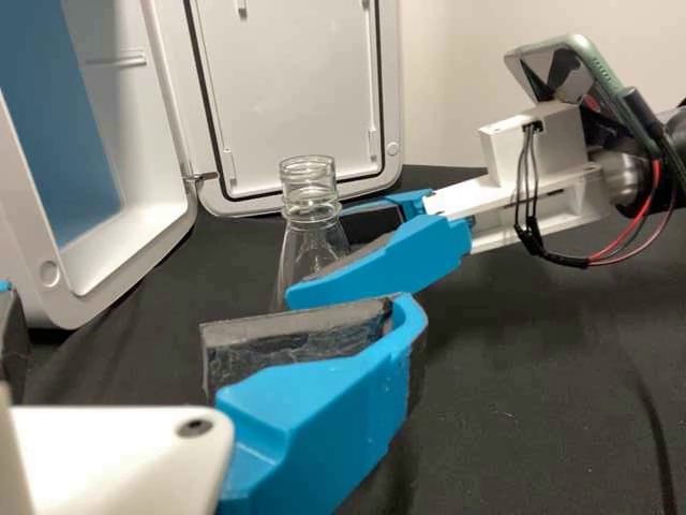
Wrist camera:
Operator: Q: distance between the spot at pixel (103,363) and the spot at pixel (282,152)?
Options: 15.8 cm | 22.7 cm | 46.9 cm | 32.6 cm
Robot: 32.6 cm
Operator: Depth-wise, the spot at pixel (48,256) or the spot at pixel (282,152): which comes first?
Options: the spot at pixel (282,152) | the spot at pixel (48,256)
Robot: the spot at pixel (48,256)
Operator: Compared with the spot at pixel (122,357), is the spot at pixel (594,495) farther from the camera?
Options: No | Yes
Robot: No
Operator: Which one is farther, camera-wise: the spot at pixel (532,453) or the spot at pixel (352,160)?
Options: the spot at pixel (352,160) | the spot at pixel (532,453)
Robot: the spot at pixel (352,160)
Operator: How long would a straight line from the spot at pixel (352,160) to the spot at pixel (48,256) be?
Options: 37.0 cm | 75.7 cm
Robot: 37.0 cm
